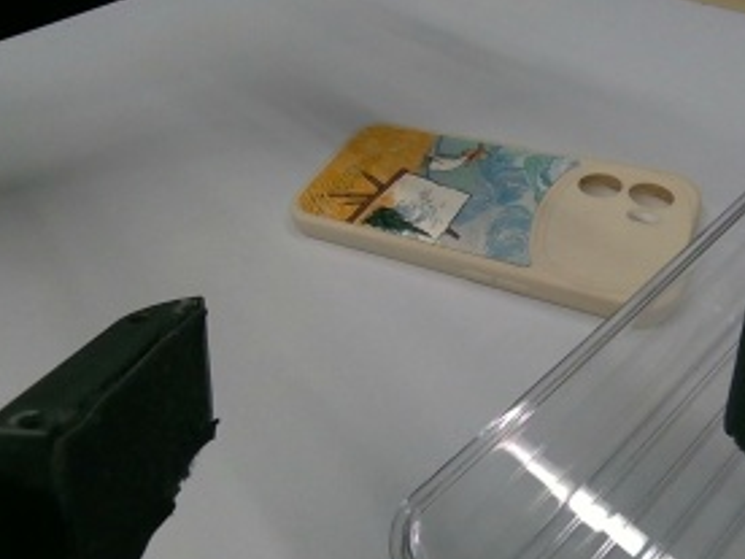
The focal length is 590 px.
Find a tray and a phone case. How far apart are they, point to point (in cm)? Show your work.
Tray: at (603, 500), depth ~ 17.0 cm
Phone case: at (560, 228), depth ~ 23.5 cm
Gap in the image plane ~ 8.5 cm
Depth gap = 23.5 - 17.0 = 6.5 cm
Straight-line distance = sqrt(gap in the image plane**2 + depth gap**2) = sqrt(8.5**2 + 6.5**2) = 10.7 cm
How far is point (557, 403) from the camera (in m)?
0.194
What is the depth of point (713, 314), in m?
0.211
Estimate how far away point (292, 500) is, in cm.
18.3
